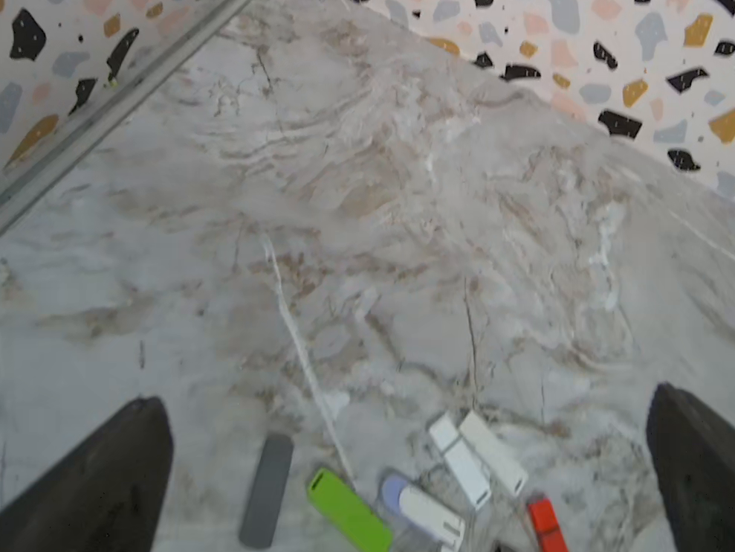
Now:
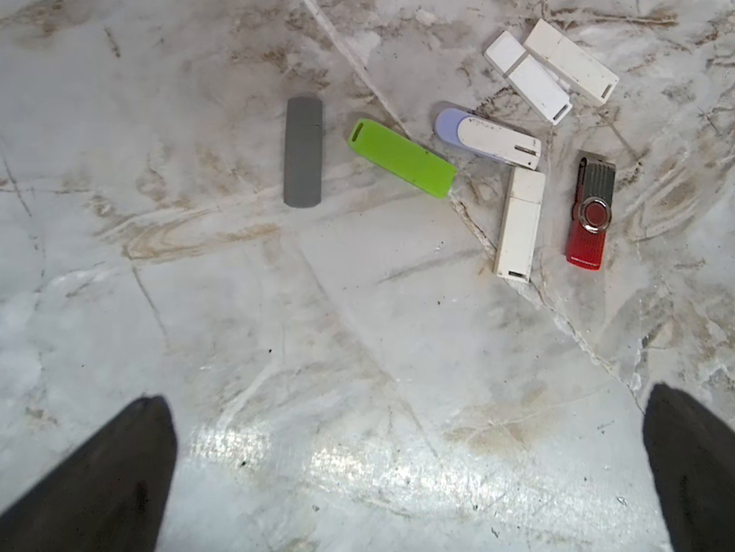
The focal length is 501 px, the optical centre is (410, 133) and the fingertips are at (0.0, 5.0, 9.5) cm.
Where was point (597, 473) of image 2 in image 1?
out of view
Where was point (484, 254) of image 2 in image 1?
out of view
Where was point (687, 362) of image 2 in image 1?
out of view
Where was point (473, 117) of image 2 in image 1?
[412, 488]
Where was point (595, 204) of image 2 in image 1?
out of view
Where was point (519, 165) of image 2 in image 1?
[445, 544]
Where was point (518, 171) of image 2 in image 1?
[443, 550]
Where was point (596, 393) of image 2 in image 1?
out of view
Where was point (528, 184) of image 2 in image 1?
out of view
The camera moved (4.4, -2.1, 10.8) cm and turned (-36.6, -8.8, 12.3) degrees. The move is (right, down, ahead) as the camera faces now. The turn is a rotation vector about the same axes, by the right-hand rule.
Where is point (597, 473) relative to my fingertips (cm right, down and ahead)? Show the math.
Same point in image 1: out of view, so can't triangulate
Estimated depth ~ 25.8 cm
Right of the camera ~ 9.7 cm
Down from the camera ~ 16.3 cm
From the fingertips = (right, down, depth) - fingertips = (9.7, 16.3, 25.8) - (0.0, 5.0, 9.5) = (9.7, 11.3, 16.3) cm
If I closed now, would that point be between the fingertips? no
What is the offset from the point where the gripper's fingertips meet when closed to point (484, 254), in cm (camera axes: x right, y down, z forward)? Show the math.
Same point in image 1: out of view, so can't triangulate
Estimated depth ~ 26.7 cm
Right of the camera ~ 3.9 cm
Down from the camera ~ 6.0 cm
From the fingertips = (right, down, depth) - fingertips = (3.9, 6.0, 26.7) - (0.0, 5.0, 9.5) = (3.9, 1.0, 17.2) cm
If I closed now, would that point be between the fingertips? no
